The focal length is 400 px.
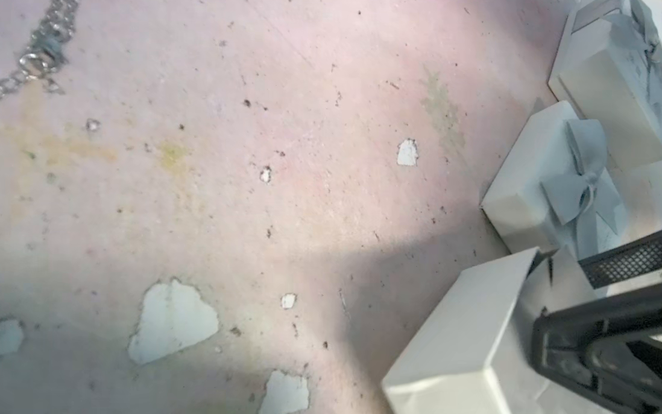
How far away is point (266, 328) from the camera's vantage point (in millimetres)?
110

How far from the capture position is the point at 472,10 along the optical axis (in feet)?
0.642

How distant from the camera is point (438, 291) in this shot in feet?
0.478

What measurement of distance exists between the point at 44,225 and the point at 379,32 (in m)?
0.122

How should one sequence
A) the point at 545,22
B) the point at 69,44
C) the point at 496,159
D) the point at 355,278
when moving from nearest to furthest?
the point at 69,44 → the point at 355,278 → the point at 496,159 → the point at 545,22

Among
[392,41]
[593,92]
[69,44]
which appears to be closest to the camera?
[69,44]

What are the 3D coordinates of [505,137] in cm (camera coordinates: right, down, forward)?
(8.3, -3.0, 18.9)

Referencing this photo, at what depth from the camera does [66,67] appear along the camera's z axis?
10.3 centimetres

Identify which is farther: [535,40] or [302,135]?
[535,40]

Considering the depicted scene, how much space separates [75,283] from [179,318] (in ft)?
0.074

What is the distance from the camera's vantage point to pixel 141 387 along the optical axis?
0.306 ft

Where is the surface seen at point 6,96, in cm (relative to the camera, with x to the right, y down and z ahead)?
(-6.8, -2.1, 9.6)

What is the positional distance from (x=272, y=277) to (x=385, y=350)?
0.045m

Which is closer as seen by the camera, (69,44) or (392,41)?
(69,44)

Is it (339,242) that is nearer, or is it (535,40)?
(339,242)

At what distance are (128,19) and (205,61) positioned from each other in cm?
1.9

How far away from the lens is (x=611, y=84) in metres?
0.205

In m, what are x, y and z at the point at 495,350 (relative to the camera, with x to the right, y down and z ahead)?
(0.040, 0.033, 0.092)

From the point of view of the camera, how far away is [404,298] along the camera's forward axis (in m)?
0.136

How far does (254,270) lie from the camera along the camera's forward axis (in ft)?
0.370

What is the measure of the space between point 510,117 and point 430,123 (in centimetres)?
5.8

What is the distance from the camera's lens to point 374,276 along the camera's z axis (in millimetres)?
132
